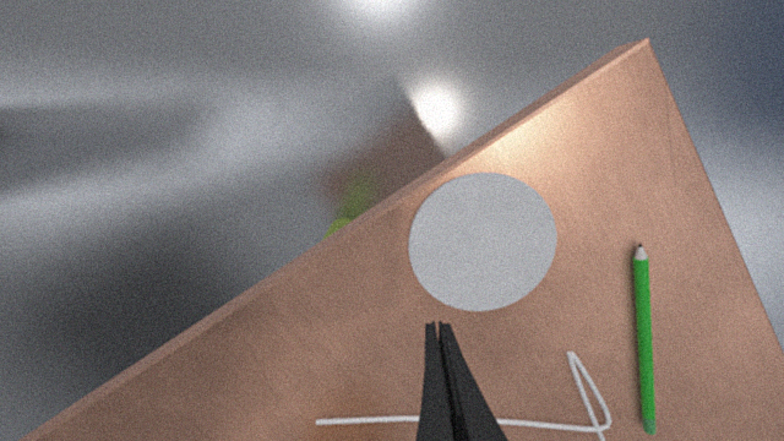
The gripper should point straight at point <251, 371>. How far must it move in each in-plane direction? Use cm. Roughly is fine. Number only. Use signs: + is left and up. [11, -10]
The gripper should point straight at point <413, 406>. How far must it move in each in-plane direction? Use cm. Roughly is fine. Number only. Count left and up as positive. [0, -13]
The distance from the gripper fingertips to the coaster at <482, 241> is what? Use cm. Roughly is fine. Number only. 11
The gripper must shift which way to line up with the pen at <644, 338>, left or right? right
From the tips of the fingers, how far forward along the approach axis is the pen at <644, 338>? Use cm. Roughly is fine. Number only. 11
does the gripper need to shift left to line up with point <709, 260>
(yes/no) No
